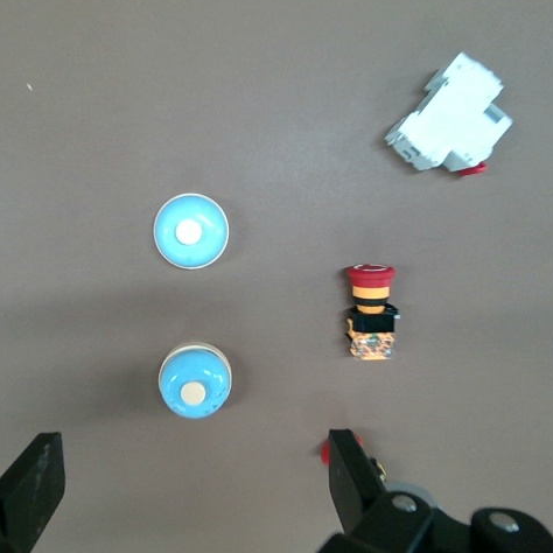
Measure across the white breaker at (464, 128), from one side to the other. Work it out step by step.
Physical size: about 6.5 cm
Opposite edges: (425, 97), (491, 150)
Size in pixels = sqrt((491 - 425)^2 + (150 - 97)^2) = 85 px
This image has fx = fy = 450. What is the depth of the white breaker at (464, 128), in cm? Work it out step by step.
Depth = focal length * physical size / size in pixels = 450 * 6.5 / 85 = 34.4 cm
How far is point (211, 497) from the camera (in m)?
0.42
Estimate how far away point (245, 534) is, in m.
0.42
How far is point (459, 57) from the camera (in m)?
0.34
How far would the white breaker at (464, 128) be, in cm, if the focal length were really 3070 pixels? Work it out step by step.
Depth = focal length * physical size / size in pixels = 3070 * 6.5 / 85 = 234.8 cm
